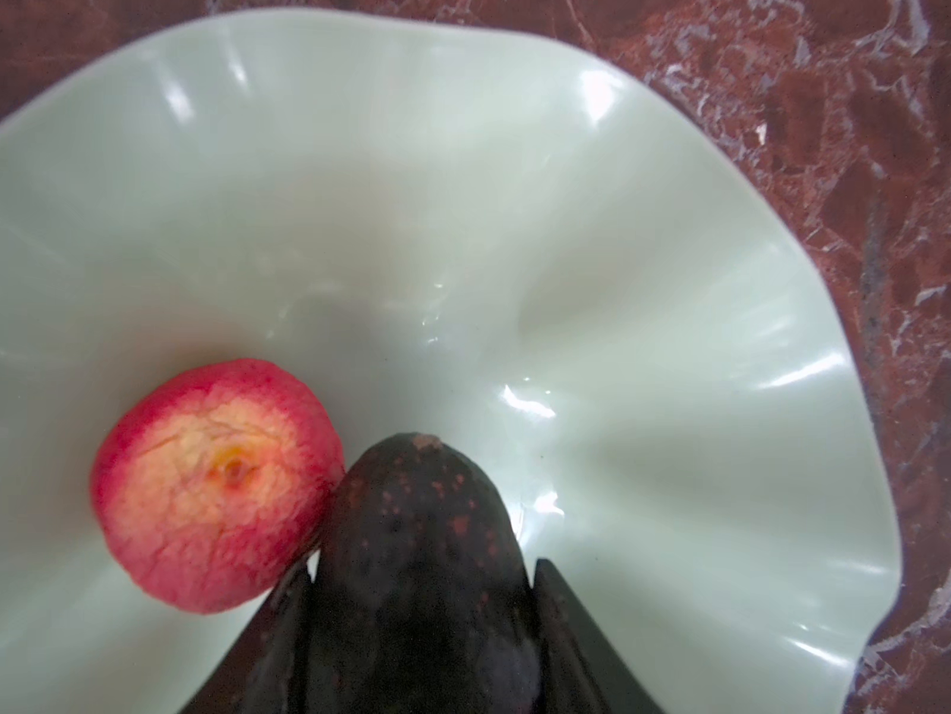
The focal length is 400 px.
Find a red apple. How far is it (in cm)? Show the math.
Position in the image: (219, 464)
Opposite edges: (146, 396), (289, 564)
Span in the image = √((289 - 146)² + (564 - 396)²) = 221 px
Real span ≈ 4.5 cm
Depth = focal length × real span / span in the image = 400 × 4.5 / 221 = 8.1 cm
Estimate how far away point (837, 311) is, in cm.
15.9
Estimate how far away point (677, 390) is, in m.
0.113
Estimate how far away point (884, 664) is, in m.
0.183
